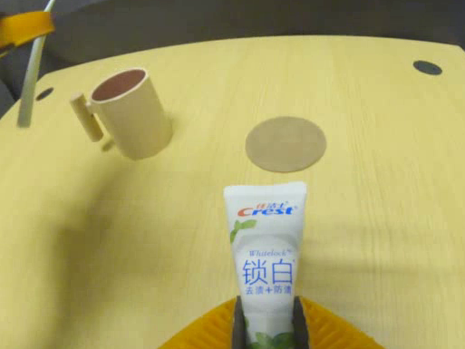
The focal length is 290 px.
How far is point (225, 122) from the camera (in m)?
0.341
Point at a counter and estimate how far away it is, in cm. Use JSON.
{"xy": [437, 200], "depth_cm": 24.6}
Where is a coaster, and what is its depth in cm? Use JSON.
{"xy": [285, 143], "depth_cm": 30.7}
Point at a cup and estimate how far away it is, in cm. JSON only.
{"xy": [133, 110], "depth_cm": 26.4}
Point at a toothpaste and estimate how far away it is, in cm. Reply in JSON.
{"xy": [265, 264], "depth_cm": 13.1}
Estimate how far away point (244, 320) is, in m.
0.119
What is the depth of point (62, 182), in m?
0.294
